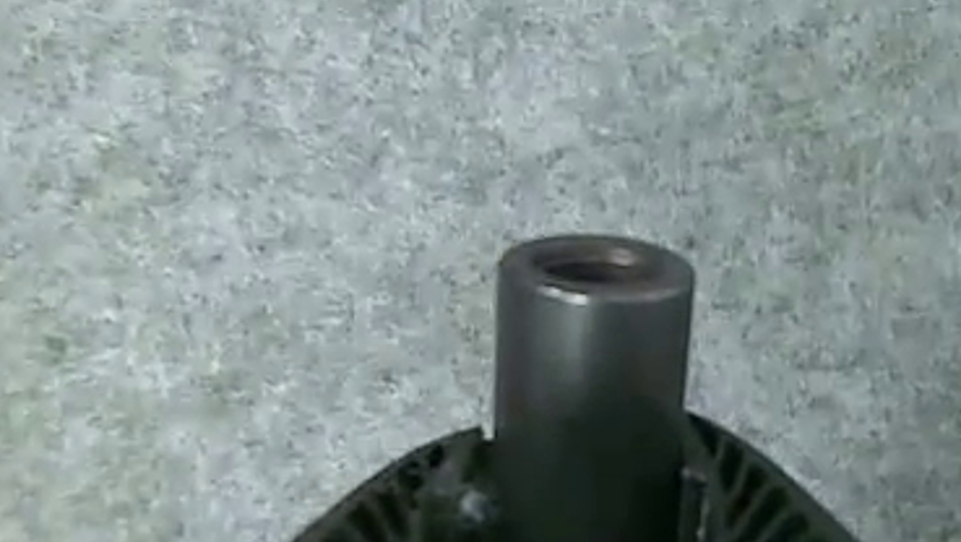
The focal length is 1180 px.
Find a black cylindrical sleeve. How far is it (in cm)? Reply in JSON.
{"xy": [595, 340], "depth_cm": 11.0}
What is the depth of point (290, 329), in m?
0.174
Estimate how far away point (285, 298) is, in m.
0.175
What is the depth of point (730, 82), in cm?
17.5
